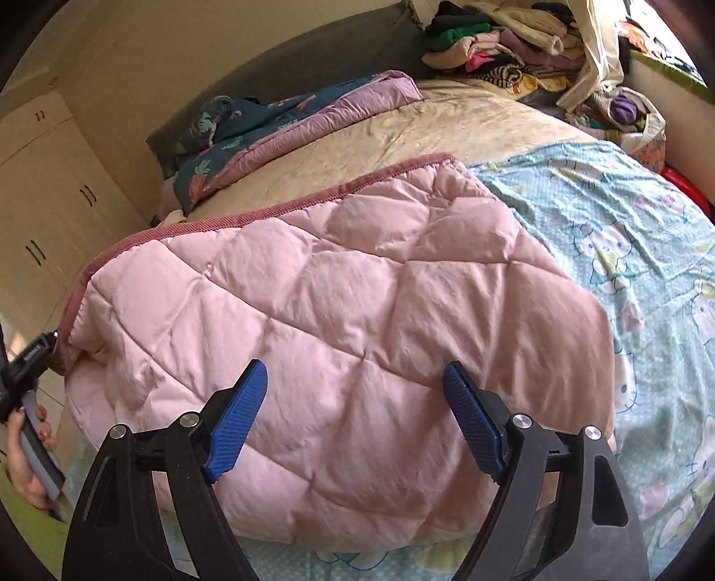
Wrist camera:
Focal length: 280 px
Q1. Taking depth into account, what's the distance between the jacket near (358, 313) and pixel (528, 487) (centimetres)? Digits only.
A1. 11.9

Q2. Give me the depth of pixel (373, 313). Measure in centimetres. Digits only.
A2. 14.8

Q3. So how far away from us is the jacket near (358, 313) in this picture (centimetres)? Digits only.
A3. 15.0

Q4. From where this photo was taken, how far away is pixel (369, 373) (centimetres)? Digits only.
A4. 13.0

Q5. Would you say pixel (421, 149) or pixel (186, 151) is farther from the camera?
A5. pixel (186, 151)

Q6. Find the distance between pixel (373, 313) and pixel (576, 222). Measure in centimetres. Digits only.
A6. 28.4

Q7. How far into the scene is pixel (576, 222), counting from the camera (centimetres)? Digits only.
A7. 23.9

